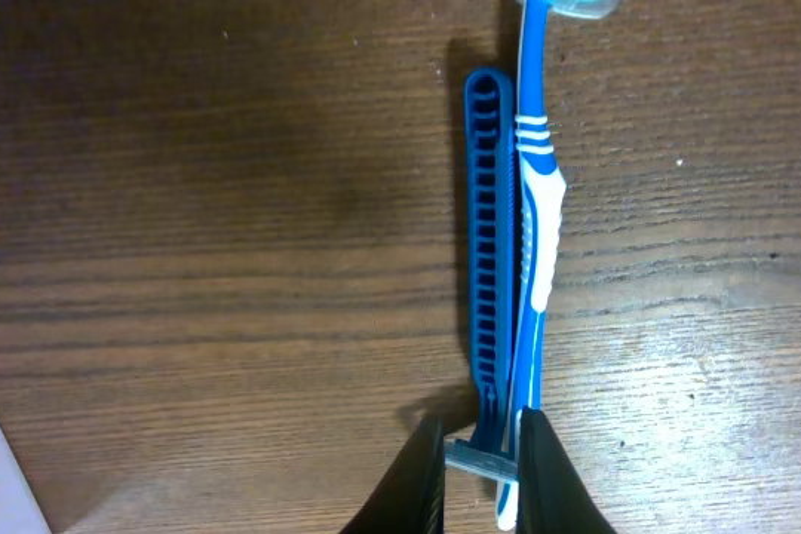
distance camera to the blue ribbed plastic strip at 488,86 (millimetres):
119
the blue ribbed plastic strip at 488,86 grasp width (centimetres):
1.2
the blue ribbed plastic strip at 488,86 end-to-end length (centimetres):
10.8
